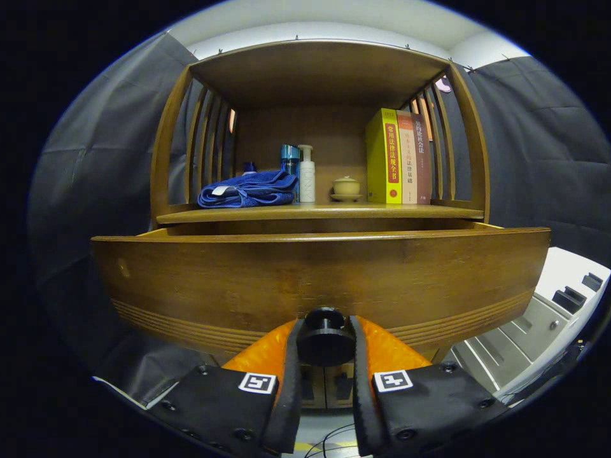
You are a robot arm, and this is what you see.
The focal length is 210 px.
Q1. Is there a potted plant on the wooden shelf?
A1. No, there is no potted plant on the shelf.

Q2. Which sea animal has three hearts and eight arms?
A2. The octopus

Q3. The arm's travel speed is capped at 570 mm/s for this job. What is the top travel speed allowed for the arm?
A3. 570 mm/s

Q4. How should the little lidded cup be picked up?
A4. Grip it gently around the body and keep it level so the lid doesn't slip off.

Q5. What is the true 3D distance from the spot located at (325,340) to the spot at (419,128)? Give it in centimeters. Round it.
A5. roughly 55 centimetres

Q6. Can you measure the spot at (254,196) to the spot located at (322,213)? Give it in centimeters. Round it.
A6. roughly 17 centimetres

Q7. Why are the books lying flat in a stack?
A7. They aren't; they're standing upright.

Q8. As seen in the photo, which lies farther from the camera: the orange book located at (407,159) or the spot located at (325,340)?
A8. the orange book

